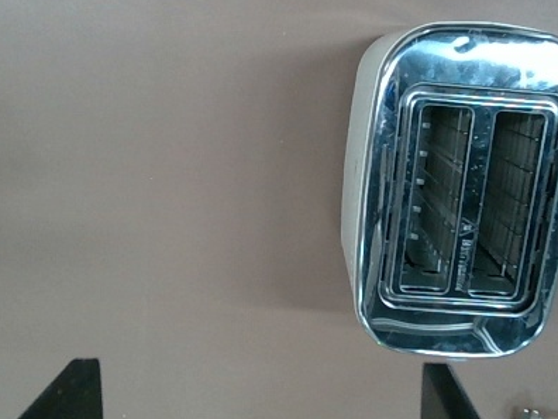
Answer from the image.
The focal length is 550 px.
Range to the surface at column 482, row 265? 16.3 inches or so.
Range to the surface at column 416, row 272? 16.3 inches or so.
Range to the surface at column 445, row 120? 15.7 inches or so.
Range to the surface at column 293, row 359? 24.6 inches or so.
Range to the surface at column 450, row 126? 15.5 inches or so.
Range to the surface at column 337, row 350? 24.4 inches or so.
